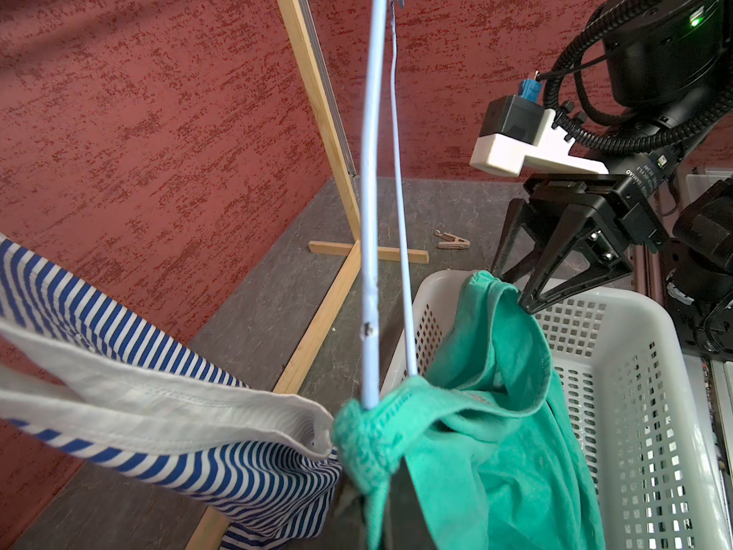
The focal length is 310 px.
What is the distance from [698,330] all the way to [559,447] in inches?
10.03

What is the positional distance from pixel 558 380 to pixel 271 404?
347mm

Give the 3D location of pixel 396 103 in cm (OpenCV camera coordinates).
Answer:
(7.7, -40.2, 77.0)

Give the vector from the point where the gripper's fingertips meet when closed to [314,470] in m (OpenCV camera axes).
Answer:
(-0.041, 0.088, 0.138)

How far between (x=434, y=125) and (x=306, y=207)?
38.4cm

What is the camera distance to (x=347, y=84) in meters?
0.800

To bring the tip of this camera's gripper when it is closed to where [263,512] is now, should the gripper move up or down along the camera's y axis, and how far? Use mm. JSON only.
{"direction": "down", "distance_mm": 83}

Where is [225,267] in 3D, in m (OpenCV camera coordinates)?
(-0.303, -0.014, 0.672)

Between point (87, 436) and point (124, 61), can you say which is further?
point (124, 61)

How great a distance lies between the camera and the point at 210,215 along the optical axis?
24.47 inches

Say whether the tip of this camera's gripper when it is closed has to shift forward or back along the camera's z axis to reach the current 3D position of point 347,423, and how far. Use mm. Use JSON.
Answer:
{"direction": "back", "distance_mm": 21}

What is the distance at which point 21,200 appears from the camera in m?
0.400

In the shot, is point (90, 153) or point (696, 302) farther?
point (90, 153)

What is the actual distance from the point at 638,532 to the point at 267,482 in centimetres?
32.6

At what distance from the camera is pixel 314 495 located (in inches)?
8.89

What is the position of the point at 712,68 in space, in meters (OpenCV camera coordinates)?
(0.218, -0.122, 0.188)

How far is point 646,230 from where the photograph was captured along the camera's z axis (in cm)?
21.0

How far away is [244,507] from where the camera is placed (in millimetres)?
174

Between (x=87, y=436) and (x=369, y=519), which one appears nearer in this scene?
(x=369, y=519)

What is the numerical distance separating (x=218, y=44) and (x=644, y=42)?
0.650m

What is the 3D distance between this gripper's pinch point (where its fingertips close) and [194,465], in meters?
0.091

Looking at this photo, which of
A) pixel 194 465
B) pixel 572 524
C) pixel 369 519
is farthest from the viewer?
pixel 572 524

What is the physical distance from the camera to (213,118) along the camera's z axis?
59.2 centimetres

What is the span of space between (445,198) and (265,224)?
43.2cm

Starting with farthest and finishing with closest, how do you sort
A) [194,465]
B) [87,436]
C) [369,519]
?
[194,465] → [87,436] → [369,519]

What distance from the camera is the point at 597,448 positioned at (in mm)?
336

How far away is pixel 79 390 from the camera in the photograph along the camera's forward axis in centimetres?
10.2
